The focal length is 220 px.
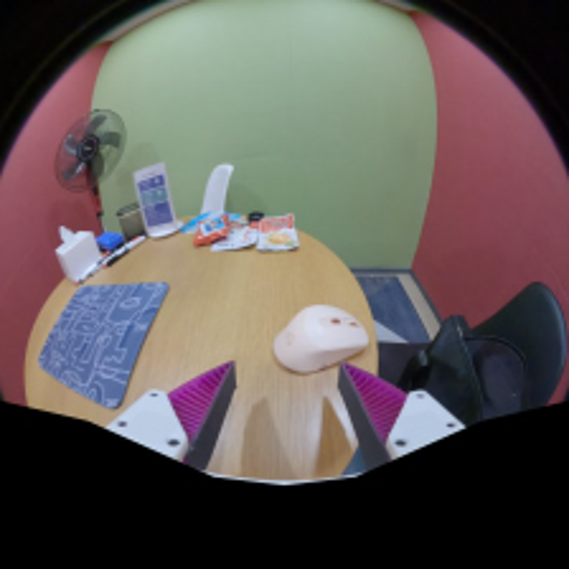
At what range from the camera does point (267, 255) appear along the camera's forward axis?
0.437 metres

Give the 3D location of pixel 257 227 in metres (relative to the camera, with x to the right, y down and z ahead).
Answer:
(-0.066, -0.137, 0.526)

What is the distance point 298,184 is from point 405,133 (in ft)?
2.491

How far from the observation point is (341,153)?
107.7 centimetres

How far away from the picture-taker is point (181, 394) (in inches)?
3.93

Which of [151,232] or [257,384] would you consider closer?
[257,384]

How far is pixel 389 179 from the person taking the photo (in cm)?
114.9

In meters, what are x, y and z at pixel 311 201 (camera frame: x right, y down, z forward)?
(0.158, -0.493, 1.273)

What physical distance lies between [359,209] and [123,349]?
1.383 metres

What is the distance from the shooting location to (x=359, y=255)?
59.24 inches

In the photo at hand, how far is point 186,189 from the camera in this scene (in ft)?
3.925

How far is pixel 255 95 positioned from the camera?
853 mm

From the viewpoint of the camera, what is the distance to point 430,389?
11.26 inches

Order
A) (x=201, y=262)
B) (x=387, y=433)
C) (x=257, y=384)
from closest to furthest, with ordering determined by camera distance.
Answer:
1. (x=387, y=433)
2. (x=257, y=384)
3. (x=201, y=262)

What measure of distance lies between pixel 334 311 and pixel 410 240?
57.96 inches

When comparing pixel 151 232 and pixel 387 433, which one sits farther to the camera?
pixel 151 232

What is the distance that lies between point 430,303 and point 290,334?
4.742 feet

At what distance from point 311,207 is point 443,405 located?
49.21 inches

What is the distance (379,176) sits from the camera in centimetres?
114.4

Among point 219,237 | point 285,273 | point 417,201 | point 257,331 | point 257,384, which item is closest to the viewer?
point 257,384

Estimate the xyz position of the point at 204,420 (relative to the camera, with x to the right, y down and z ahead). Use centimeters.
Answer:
(-3.7, 6.3, 8.3)

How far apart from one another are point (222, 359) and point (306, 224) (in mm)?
1231
